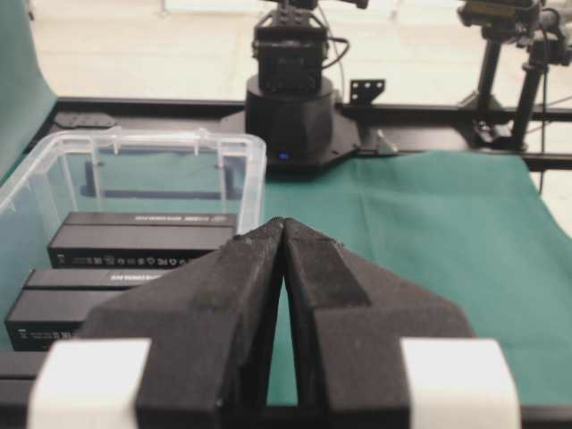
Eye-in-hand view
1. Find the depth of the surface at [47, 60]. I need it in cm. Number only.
296.6
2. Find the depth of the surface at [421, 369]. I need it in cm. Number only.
7.0
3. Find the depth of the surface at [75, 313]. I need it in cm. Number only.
36.8
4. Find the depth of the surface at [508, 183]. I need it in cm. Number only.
73.4
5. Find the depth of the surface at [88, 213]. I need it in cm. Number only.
47.7
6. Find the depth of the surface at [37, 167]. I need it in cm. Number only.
45.3
